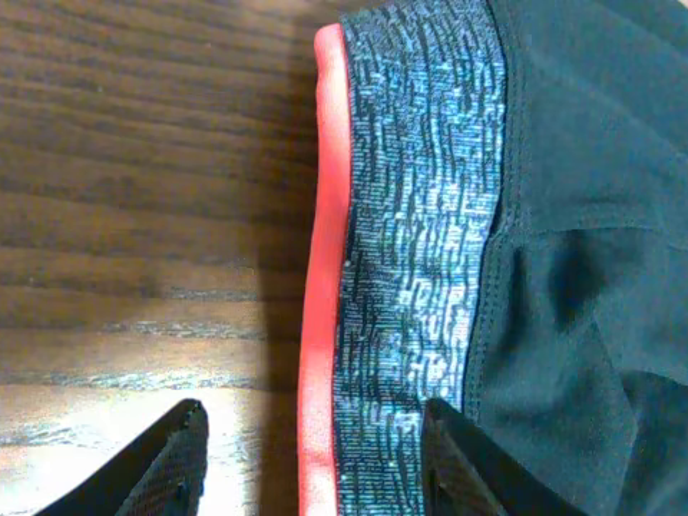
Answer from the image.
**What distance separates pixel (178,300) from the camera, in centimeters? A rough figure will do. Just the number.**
12

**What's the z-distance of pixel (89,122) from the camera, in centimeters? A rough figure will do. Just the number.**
11

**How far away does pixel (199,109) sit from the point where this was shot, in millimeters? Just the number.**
125

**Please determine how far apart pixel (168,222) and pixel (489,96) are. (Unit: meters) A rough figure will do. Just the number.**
0.10

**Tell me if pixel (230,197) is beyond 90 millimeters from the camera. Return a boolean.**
true

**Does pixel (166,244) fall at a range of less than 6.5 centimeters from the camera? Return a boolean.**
false

